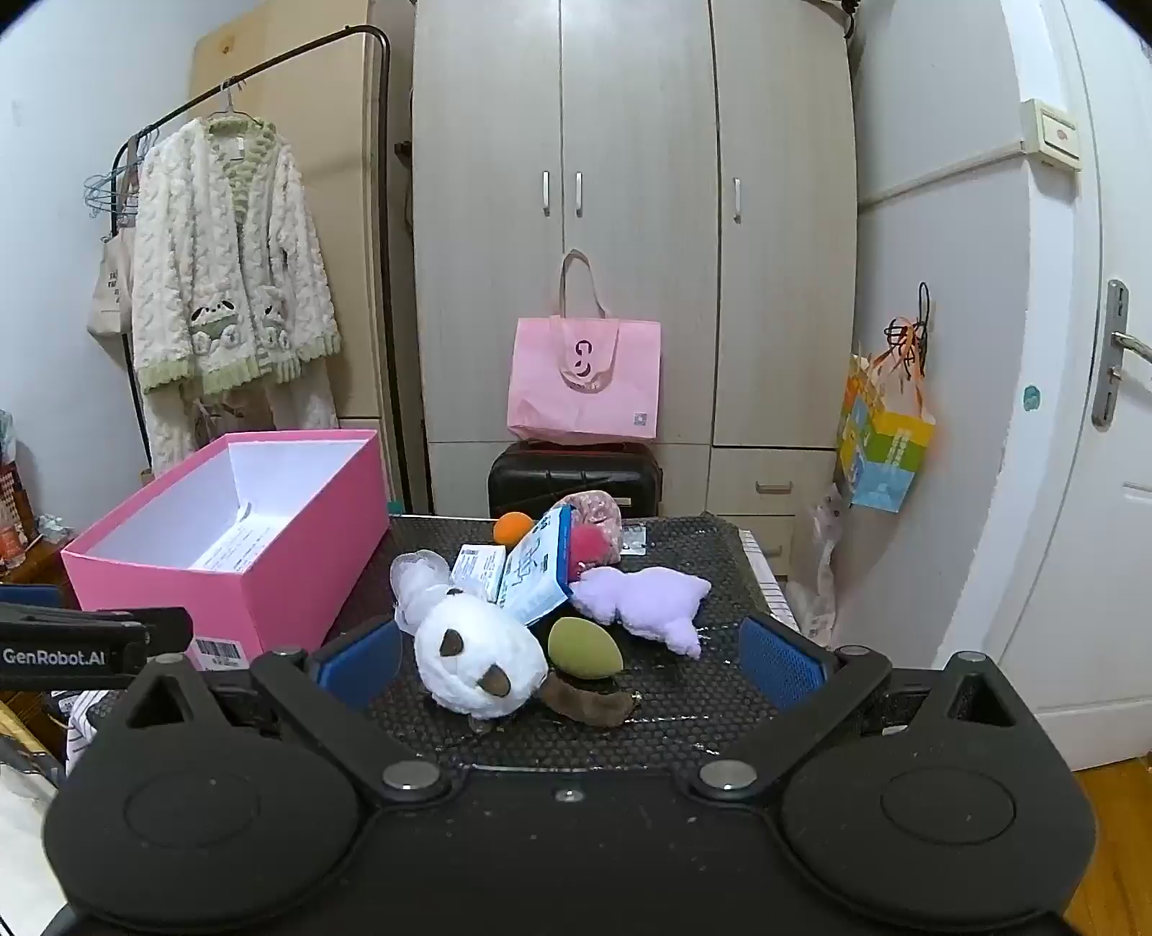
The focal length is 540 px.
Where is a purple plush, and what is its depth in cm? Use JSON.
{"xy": [654, 603], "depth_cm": 38.8}
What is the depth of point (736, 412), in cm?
125.3
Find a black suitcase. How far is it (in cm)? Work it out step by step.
Pixel: (530, 476)
Endpoints: (488, 479), (661, 482)
Size in the image = sqrt((661 - 488)^2 + (482 - 479)^2) = 173 px
Physical size: about 36.5 cm
Depth = focal length * physical size / size in the image = 540 * 36.5 / 173 = 113.9 cm
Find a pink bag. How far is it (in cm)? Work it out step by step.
Pixel: (585, 378)
Endpoints: (514, 342), (659, 353)
Size in the image = sqrt((659 - 514)^2 + (353 - 342)^2) = 145 px
Physical size: about 31.6 cm
Depth = focal length * physical size / size in the image = 540 * 31.6 / 145 = 117.7 cm
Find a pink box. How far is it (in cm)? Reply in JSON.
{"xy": [234, 528], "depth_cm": 54.8}
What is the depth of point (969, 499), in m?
0.672
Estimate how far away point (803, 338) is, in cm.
116.4
